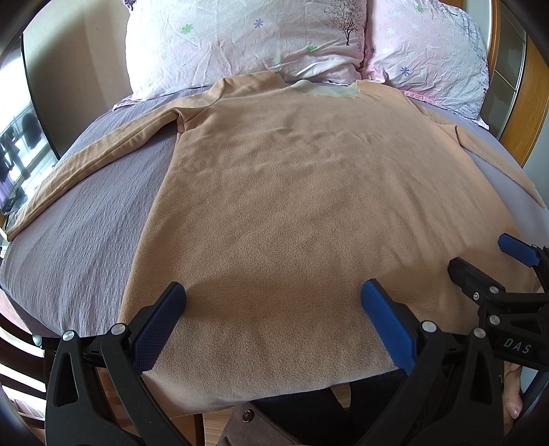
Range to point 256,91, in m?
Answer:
It's 0.301 m away.
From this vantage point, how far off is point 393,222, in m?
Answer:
0.140 m from the camera.
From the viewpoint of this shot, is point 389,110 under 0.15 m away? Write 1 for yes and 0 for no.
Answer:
0
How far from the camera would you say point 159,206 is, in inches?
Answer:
The camera is 5.6 in from point 159,206.
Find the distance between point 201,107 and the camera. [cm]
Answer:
Around 23.3 cm.
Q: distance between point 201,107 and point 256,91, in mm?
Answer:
Somewhere around 117 mm.
